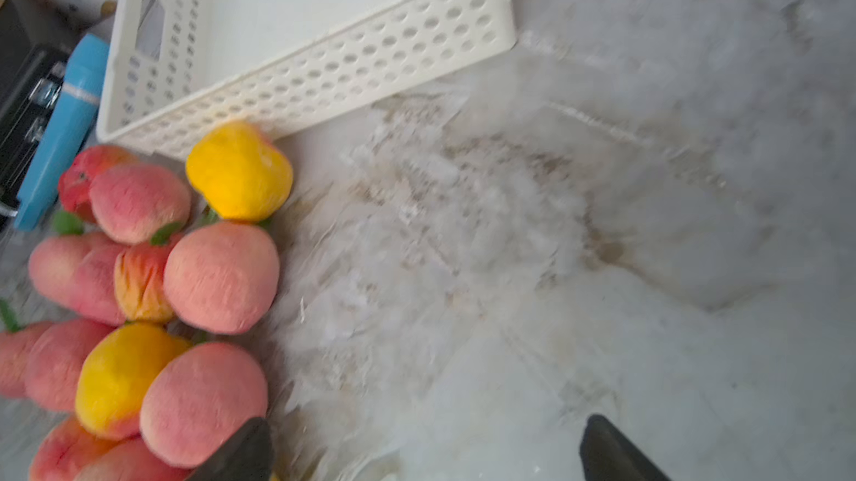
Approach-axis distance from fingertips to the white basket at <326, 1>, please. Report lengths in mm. 329 millimetres
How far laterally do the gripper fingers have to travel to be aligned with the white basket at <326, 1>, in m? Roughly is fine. Left 0.10 metres
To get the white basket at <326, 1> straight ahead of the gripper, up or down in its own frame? Up
